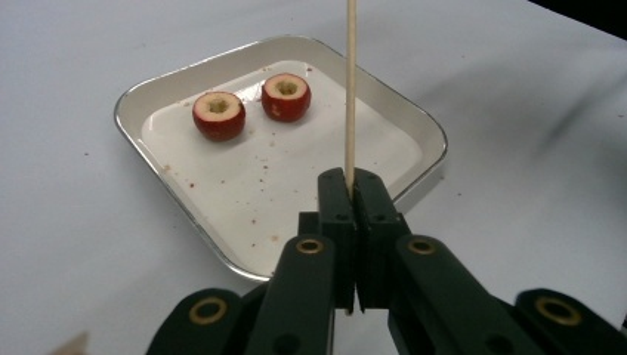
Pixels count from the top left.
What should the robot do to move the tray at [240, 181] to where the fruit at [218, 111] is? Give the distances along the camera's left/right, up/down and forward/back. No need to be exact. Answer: 2 cm left, then 4 cm up, then 2 cm forward
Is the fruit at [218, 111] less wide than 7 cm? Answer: yes
